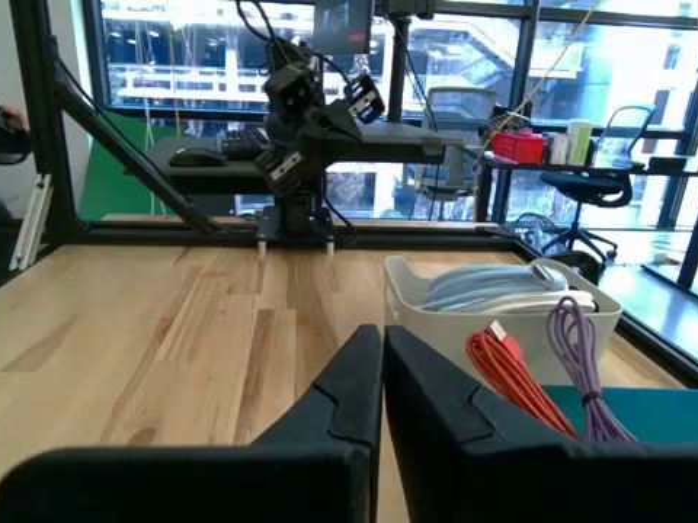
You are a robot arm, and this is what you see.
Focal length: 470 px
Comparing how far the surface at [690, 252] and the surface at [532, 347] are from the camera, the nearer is the surface at [532, 347].
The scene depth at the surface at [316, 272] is 0.66 metres.
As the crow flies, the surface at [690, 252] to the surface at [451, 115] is 1.74 metres.
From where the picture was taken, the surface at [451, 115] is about 3.26 metres away.
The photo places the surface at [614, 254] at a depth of 3.45 metres.
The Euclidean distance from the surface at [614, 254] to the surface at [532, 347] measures 3.53 metres.
